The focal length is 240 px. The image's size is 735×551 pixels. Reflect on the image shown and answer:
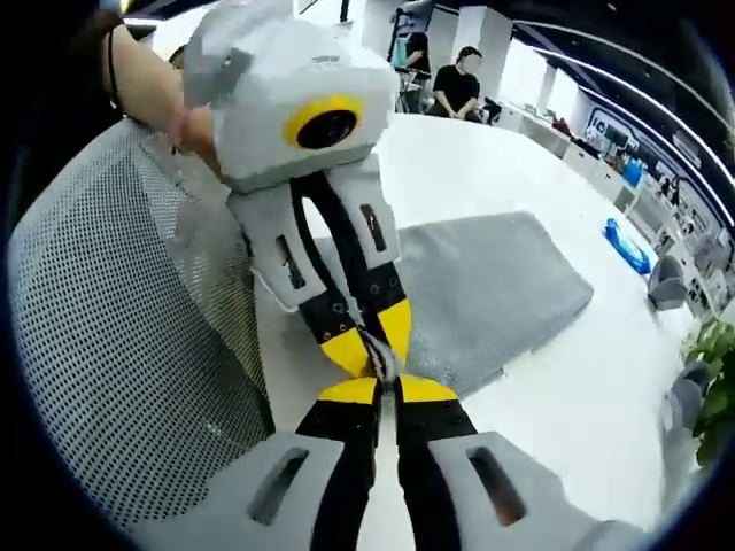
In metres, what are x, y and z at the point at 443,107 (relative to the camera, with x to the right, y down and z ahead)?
(0.584, -1.485, 1.835)

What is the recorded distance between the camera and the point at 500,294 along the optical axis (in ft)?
0.778

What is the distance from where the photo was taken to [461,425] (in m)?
0.062

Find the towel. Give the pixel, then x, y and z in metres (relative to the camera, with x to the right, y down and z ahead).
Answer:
[487,287], at (0.114, 0.021, 0.242)

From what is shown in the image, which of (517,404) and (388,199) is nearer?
(517,404)

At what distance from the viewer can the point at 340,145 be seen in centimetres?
8.7

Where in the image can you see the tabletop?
[574, 402]

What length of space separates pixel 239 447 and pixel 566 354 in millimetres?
309

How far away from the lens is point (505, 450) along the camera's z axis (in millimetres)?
44

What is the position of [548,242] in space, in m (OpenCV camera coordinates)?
(0.269, -0.040, 0.321)

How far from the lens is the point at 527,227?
1.105ft

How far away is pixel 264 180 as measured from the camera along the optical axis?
0.295ft

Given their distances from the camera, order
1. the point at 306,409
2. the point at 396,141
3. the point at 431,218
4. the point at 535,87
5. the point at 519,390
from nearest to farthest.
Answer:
the point at 306,409 < the point at 519,390 < the point at 431,218 < the point at 396,141 < the point at 535,87

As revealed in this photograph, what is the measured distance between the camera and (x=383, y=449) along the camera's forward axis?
13.3cm

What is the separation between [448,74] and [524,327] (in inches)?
97.06

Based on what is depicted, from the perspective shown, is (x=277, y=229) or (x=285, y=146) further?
(x=277, y=229)

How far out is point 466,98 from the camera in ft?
5.766

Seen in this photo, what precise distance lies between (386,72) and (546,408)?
0.260m

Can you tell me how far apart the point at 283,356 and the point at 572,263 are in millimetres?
410
